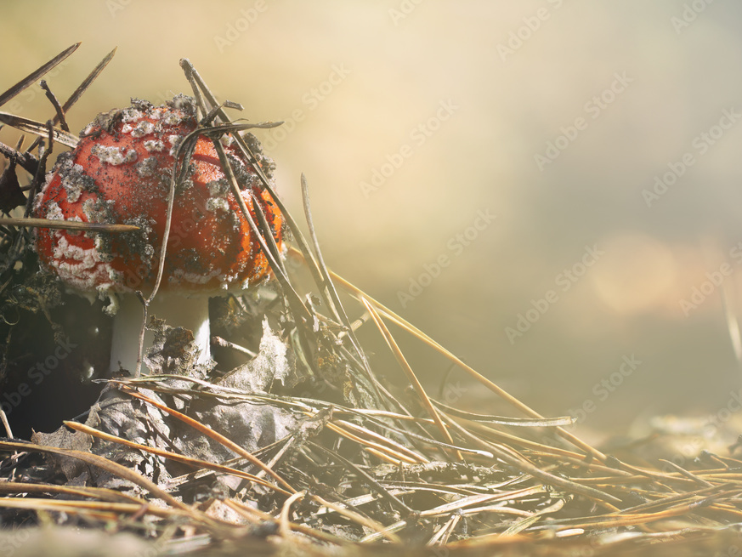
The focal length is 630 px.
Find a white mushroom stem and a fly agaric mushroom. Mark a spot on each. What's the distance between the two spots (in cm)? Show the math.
White mushroom stem: pixel (161, 310), depth ≈ 12.6 cm
Fly agaric mushroom: pixel (140, 200), depth ≈ 11.2 cm
Offset across the image ≈ 2.0 cm
Depth offset = 12.6 − 11.2 = 1.4 cm
Distance = √(offset across the image² + depth offset²) = √(2.0² + 1.4²) = 2.4 cm
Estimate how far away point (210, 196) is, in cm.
11.5
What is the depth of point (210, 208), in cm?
11.4
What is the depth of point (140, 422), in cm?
10.1
